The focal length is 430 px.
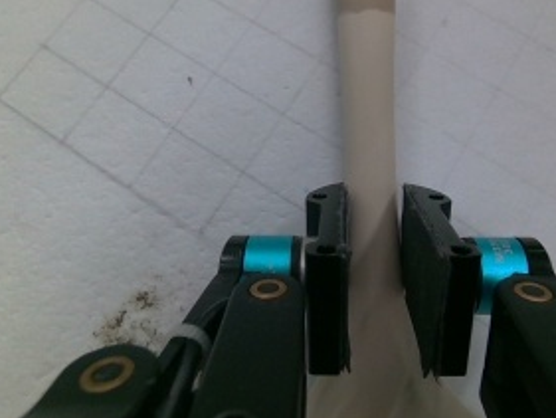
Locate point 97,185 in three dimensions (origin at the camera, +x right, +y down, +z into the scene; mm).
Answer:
(-46, -6, 117)

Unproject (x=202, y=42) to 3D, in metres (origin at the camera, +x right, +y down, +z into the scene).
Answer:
(-0.021, -0.047, 0.124)

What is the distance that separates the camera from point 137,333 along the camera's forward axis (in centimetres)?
10.8

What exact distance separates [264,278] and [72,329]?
6.1 cm

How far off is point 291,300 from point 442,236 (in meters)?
0.029

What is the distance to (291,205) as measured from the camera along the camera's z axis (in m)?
0.110

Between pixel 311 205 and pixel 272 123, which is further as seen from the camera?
pixel 272 123

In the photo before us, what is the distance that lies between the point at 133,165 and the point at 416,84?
0.079m

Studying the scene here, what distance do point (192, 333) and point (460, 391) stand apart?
0.055m

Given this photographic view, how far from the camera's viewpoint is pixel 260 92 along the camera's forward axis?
0.118 m

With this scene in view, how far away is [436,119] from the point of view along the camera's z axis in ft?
0.361

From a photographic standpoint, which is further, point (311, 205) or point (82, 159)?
point (82, 159)

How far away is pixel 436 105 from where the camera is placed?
111 millimetres

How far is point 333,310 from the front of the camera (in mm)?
72

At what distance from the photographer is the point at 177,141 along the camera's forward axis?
0.385 ft

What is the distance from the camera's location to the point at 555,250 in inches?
3.90

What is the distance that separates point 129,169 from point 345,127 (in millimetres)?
57

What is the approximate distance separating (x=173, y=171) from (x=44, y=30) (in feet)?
0.194

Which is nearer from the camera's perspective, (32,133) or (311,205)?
(311,205)

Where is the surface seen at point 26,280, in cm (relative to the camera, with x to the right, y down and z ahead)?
(-6.1, 1.7, 11.3)

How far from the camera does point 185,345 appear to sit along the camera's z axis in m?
0.065
